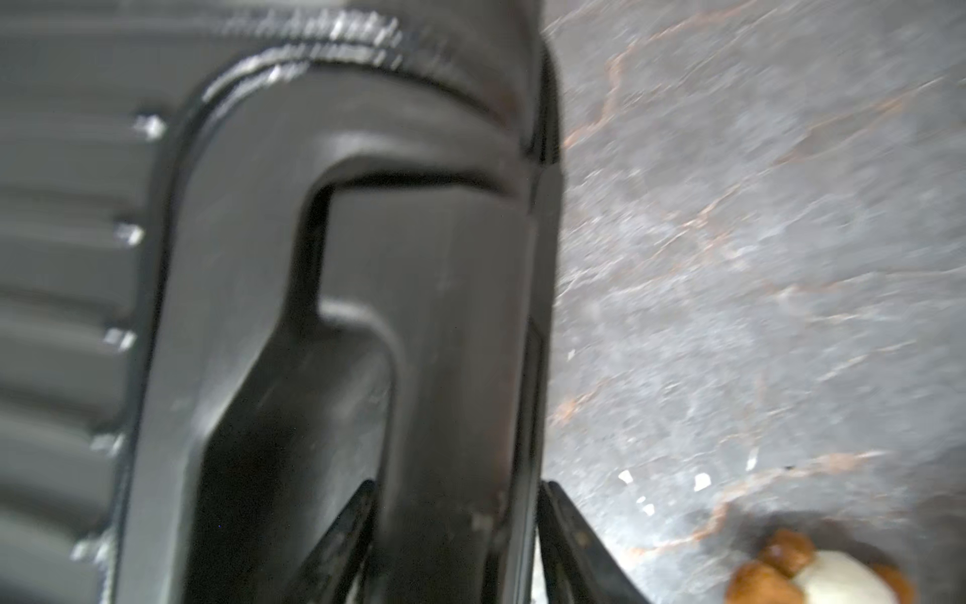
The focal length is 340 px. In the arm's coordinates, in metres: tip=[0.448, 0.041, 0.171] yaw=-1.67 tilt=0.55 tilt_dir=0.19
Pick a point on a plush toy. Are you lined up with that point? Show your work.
Plush toy: at (796, 573)
Where the gripper would land: (507, 390)
Error right in the picture: about 0.171 m
Error up in the picture: about -0.090 m
Picture right, in the arm's axes = (cos(yaw), sin(yaw)) = (cos(-1.67), sin(-1.67)) = (-0.099, -0.995)
Picture up, in the arm's axes = (-sin(yaw), cos(yaw)) = (0.995, -0.099)
Move = error right * picture right + error up * picture up = 0.171 * (-0.099, -0.995) + (-0.090) * (0.995, -0.099) = (-0.106, -0.161) m
Target = tip + move = (0.448, 0.041) + (-0.106, -0.161) = (0.342, -0.120) m
Length of the move = sqrt((-0.106)^2 + (-0.161)^2) = 0.193 m
Lined up (within 0.02 m)? 0.193 >= 0.02, so no
